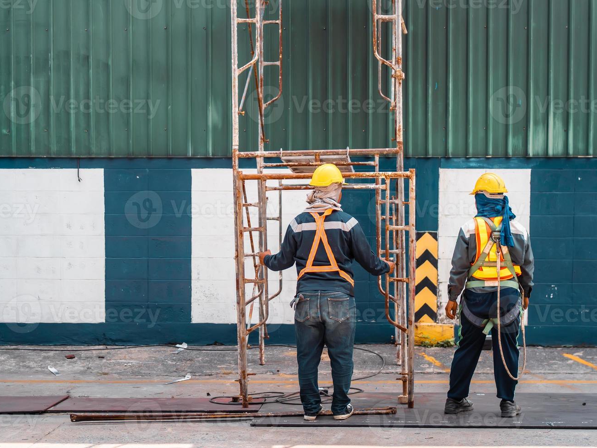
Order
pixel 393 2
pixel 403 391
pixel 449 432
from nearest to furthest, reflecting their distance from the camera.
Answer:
pixel 449 432, pixel 403 391, pixel 393 2

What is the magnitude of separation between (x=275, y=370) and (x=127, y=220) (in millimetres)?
2997

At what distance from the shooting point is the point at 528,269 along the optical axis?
5713 millimetres

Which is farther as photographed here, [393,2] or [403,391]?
[393,2]

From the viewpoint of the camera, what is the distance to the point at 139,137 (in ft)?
29.6

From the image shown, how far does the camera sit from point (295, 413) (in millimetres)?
5789

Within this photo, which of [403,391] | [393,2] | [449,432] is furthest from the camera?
[393,2]

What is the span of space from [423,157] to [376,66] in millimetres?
1391

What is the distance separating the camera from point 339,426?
5450 millimetres

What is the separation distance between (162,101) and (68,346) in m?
3.62

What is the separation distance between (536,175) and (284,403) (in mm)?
4913

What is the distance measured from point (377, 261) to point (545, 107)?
15.2 feet

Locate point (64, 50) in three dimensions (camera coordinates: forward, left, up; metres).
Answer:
(9.01, 3.22, 2.39)

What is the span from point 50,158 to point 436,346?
19.3 feet

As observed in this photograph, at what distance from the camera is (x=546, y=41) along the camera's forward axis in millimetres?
8847

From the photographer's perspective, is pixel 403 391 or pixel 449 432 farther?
pixel 403 391

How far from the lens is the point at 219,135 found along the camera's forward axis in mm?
9004

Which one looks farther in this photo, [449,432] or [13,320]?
[13,320]

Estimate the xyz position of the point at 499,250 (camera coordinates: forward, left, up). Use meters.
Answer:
(5.58, -1.71, -0.23)

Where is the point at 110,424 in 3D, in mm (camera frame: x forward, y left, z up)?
(5663, 1626, -1735)

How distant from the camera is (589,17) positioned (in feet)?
29.0

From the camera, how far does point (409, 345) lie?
5913mm

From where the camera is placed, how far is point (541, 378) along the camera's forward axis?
7489 mm
